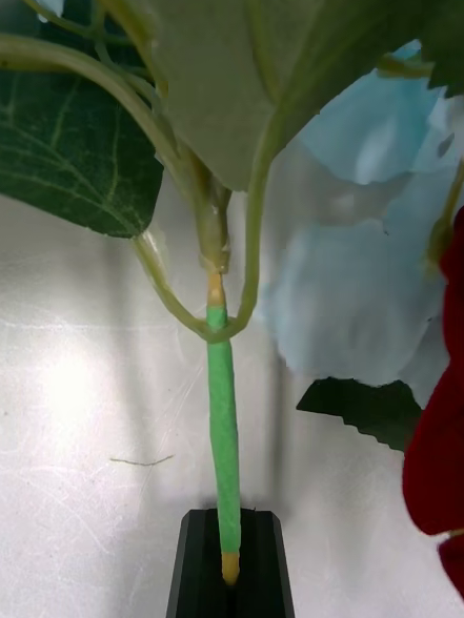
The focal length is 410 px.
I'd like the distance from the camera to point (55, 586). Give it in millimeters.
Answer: Its depth is about 108mm.
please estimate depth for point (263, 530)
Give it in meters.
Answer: It's roughly 0.094m from the lens.
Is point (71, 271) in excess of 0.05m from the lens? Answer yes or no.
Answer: Yes.
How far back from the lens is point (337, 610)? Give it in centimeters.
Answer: Close to 11.2cm.
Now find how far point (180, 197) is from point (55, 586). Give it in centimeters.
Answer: Roughly 10.7cm.
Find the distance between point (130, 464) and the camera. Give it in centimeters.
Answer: 10.5cm or so.
